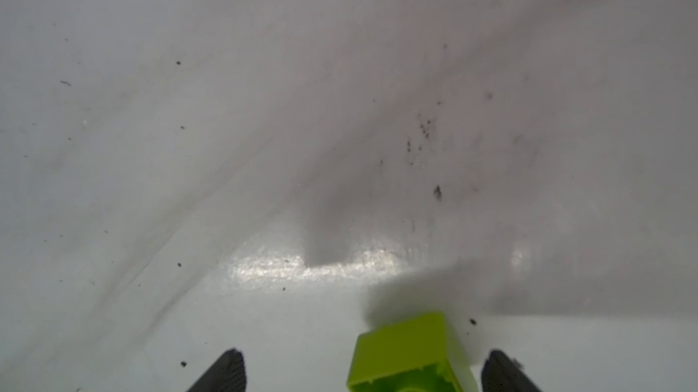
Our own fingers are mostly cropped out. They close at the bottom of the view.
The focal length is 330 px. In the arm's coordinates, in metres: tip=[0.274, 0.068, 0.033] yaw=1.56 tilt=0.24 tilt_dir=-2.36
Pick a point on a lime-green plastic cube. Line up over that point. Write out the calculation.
Lime-green plastic cube: at (413, 386)
Where the gripper would land: (368, 355)
Error right in the picture ≈ 0.014 m
Error up in the picture ≈ -0.005 m
Picture right, in the arm's axes = (cos(yaw), sin(yaw)) = (cos(1.56), sin(1.56)) = (0.011, 1.000)
Picture up, in the arm's axes = (-sin(yaw), cos(yaw)) = (-1.000, 0.011)
Move = error right × picture right + error up × picture up = 0.014 × (0.011, 1.000) + (-0.005) × (-1.000, 0.011) = (0.005, 0.014) m
Goal = tip + move = (0.274, 0.068) + (0.005, 0.014) = (0.279, 0.082) m
Distance to move = √(0.005² + 0.014²) = 0.015 m
Lined up before moving (within 0.02 m)? 0.015 < 0.02, so yes
